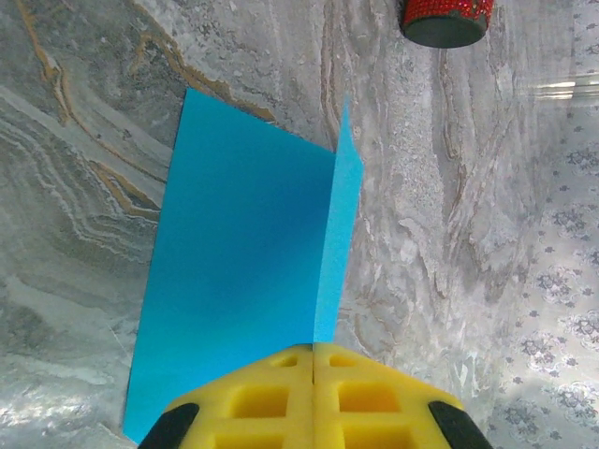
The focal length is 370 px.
If I'm looking through this camera, how far away is the surface at 193,384? Roughly is fine. around 12 cm
Checking: how far is the surface at 171,112 from my camera right now? Roughly is fine. around 10 cm
Checking: how far is the surface at 326,174 from my camera right now? Roughly is fine. around 14 cm
how far is the surface at 83,168 from the surface at 436,196 in real life
Roughly is fine. around 22 cm
is the surface at 438,94 further away than 13 cm from cam
Reply YES or NO. YES
How far is the surface at 491,24 from where the picture was taken? Roughly is fine. around 28 cm
